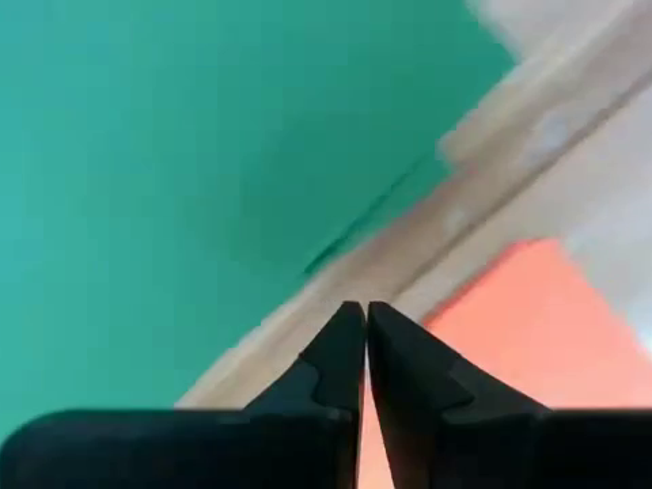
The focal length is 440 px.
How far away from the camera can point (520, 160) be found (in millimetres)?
123

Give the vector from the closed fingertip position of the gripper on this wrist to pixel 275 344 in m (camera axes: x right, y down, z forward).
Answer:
(-0.027, 0.012, 0.031)

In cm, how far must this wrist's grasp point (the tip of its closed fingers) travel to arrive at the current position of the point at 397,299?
2.9

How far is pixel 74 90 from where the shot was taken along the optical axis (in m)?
0.119

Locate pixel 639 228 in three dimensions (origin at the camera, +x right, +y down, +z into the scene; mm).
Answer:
(93, -5, 128)

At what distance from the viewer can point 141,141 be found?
0.405 ft

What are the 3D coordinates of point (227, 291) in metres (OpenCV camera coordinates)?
(-0.030, 0.014, 0.136)

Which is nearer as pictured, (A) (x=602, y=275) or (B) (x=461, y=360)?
(B) (x=461, y=360)

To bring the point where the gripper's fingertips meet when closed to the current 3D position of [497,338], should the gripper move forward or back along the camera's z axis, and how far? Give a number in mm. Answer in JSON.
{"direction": "forward", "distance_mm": 29}

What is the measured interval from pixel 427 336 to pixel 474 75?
74mm

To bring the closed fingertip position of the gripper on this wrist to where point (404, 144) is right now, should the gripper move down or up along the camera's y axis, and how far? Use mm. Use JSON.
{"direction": "up", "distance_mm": 48}

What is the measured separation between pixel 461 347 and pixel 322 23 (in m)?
0.103

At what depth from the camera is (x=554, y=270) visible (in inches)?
5.19

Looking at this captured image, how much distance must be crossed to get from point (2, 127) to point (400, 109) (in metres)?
0.111

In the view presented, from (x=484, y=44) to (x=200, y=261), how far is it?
100mm

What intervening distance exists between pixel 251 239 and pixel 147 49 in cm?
5.8

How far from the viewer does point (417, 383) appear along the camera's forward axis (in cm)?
6.7

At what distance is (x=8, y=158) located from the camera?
125 mm

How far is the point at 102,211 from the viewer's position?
129mm

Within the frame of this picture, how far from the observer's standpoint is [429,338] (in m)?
0.082

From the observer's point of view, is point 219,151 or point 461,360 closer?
point 461,360

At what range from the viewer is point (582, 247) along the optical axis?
0.130 meters

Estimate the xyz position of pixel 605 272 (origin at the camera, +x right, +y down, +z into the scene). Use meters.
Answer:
(0.085, 0.009, 0.132)

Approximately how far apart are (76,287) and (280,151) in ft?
0.252

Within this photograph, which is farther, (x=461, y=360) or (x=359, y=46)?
(x=359, y=46)
